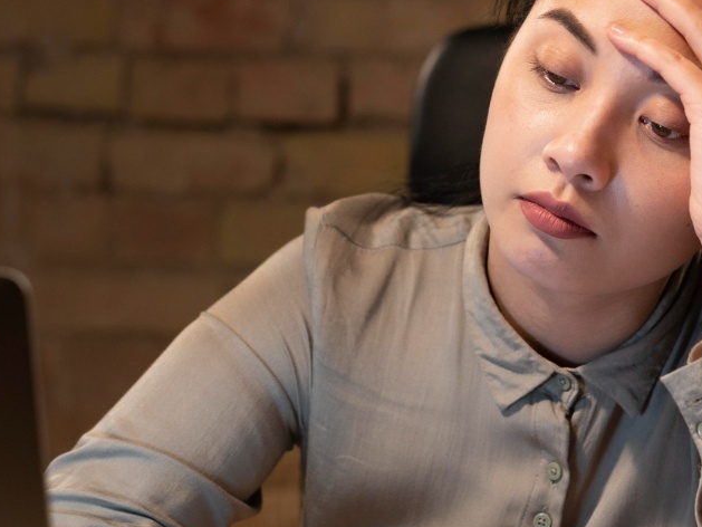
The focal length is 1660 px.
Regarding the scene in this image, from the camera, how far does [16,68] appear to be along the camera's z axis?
2262 mm

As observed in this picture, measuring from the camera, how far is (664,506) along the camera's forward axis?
1204mm

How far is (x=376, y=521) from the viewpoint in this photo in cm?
125

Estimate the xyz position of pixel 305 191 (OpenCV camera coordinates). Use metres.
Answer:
(-0.06, -0.10, 2.20)

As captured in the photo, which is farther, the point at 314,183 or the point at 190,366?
the point at 314,183

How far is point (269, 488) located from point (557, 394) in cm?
104

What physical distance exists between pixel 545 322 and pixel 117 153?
1132 millimetres

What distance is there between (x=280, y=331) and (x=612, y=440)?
0.26 m

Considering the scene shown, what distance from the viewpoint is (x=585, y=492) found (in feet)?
3.98

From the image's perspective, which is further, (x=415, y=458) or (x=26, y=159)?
(x=26, y=159)

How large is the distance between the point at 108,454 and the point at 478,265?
31 cm

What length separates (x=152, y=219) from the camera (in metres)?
2.23

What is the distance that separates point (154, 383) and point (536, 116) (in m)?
0.34

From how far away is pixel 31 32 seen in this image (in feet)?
7.41

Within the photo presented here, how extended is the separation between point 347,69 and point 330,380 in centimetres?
99

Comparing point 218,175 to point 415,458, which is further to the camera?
point 218,175

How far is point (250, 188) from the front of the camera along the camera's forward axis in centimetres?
221

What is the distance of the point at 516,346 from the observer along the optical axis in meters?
1.22

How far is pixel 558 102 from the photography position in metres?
1.11

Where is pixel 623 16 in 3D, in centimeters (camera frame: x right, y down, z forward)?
(19, -17, 113)

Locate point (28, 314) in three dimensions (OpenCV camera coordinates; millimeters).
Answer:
(-116, 18, 599)
